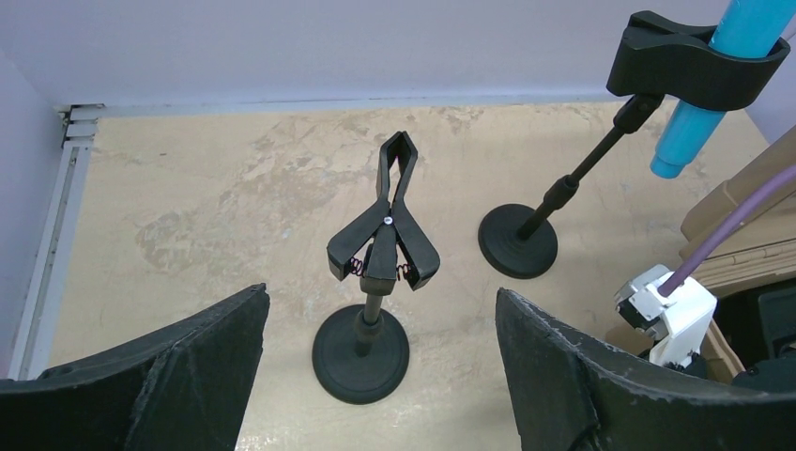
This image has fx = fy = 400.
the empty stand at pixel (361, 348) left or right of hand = left
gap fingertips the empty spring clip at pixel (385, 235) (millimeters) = 43
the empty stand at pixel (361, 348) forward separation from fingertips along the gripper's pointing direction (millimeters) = 118
